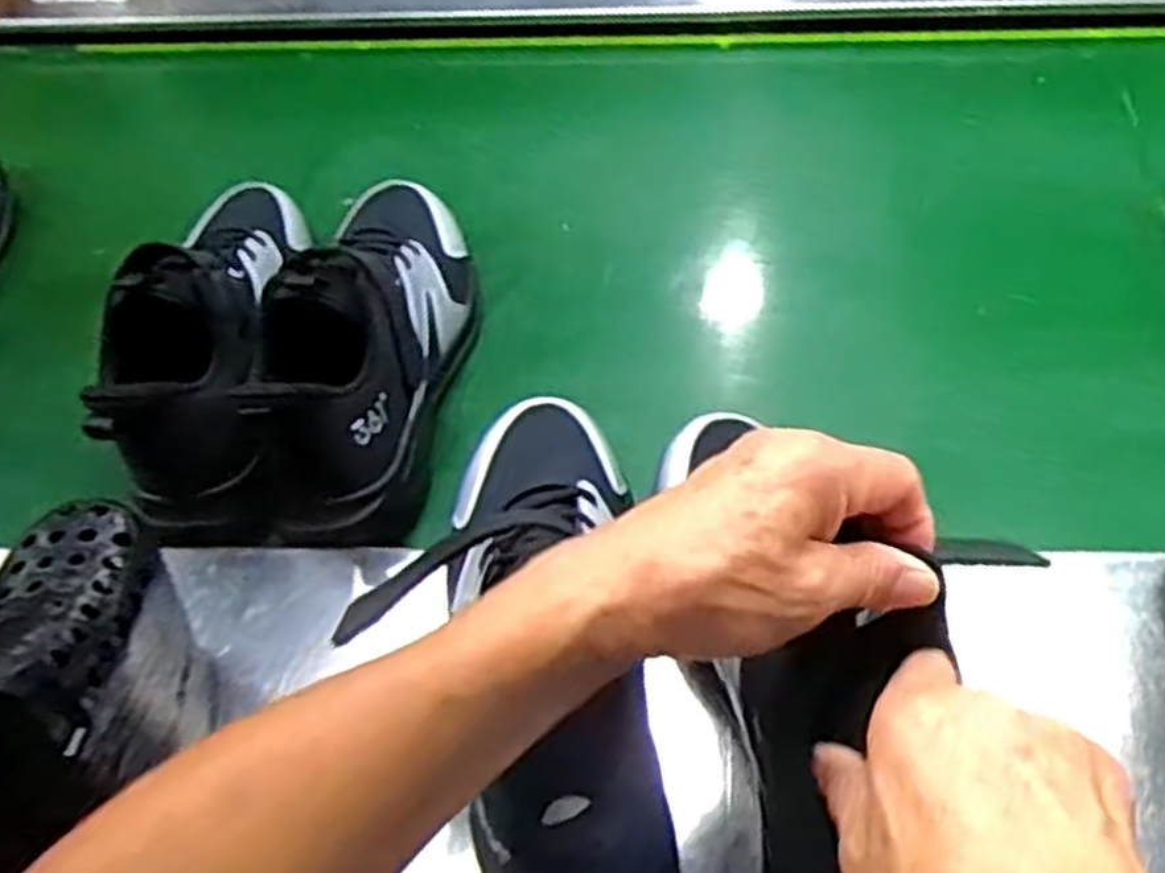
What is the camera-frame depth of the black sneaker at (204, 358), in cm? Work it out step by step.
Opposite edges: (240, 185), (177, 545)
Real size parallel to the image plane ~ 22.7 cm
Size in pixels = sqrt((240 - 177)**2 + (545 - 185)**2) = 365 px
Focal length ~ 1000 px
Distance = focal length * real size / size in pixels = 1000 * 22.7 / 365 = 62.2 cm
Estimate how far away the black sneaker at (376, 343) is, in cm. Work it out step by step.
Opposite edges: (409, 181), (301, 545)
Real size parallel to the image plane ~ 23.5 cm
Size in pixels = sqrt((409 - 301)**2 + (545 - 181)**2) = 380 px
Distance = focal length * real size / size in pixels = 1000 * 23.5 / 380 = 61.8 cm
